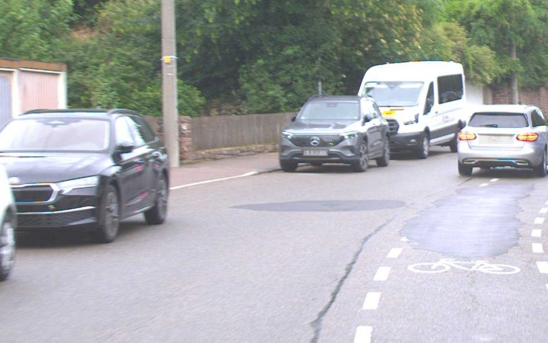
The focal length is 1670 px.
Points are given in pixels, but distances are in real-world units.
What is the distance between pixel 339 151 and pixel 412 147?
6.82 m

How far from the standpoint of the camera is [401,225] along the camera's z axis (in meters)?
22.4

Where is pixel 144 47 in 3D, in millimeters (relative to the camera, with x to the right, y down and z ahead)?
(-4156, -3962, 53836)

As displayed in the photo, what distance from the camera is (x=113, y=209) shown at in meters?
18.4

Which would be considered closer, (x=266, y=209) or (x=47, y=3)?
(x=266, y=209)

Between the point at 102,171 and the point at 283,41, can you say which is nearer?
the point at 102,171

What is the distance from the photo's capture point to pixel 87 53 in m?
50.6

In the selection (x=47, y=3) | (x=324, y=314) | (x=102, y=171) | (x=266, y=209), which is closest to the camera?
(x=324, y=314)

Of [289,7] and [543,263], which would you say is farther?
[289,7]

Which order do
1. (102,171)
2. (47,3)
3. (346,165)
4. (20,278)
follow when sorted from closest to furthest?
(20,278) < (102,171) < (346,165) < (47,3)

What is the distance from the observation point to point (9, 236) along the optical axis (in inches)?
572

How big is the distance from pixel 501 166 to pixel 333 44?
16339 mm

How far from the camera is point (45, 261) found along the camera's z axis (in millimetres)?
17865

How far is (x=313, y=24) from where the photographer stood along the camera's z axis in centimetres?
5204

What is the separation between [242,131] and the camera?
139 ft

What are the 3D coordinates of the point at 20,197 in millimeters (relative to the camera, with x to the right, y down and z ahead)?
(-2240, 225, 14901)

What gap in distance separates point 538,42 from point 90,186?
55.0 meters

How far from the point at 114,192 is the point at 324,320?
6299mm

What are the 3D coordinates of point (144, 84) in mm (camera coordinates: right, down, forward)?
(-3718, -2480, 48098)

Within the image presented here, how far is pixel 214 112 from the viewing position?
48174mm

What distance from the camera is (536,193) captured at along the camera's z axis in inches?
1210

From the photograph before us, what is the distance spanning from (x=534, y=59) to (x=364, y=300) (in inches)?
2465

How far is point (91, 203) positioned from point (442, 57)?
3590cm
